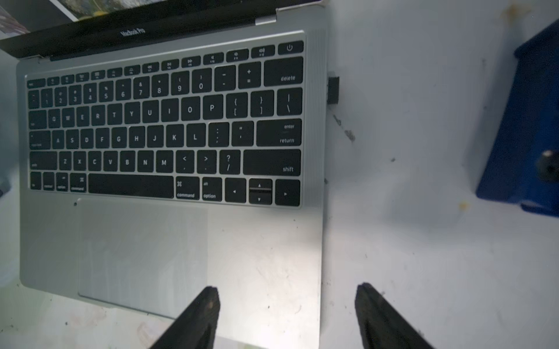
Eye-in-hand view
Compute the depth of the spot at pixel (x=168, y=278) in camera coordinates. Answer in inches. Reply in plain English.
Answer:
The spot at pixel (x=168, y=278) sits 6.4 in from the camera.
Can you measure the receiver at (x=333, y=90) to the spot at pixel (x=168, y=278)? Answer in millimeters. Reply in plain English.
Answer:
The estimated distance from the spot at pixel (x=168, y=278) to the receiver at (x=333, y=90) is 185 mm.
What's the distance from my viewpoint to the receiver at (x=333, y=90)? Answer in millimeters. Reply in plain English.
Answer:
The depth of the receiver at (x=333, y=90) is 128 mm.
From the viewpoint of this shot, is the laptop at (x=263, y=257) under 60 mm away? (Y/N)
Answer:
N.
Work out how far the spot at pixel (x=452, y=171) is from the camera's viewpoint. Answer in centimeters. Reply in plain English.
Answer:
The range from the camera to the spot at pixel (x=452, y=171) is 11.4 cm.
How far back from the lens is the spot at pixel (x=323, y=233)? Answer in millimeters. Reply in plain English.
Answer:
The z-distance from the camera to the spot at pixel (x=323, y=233) is 133 mm.
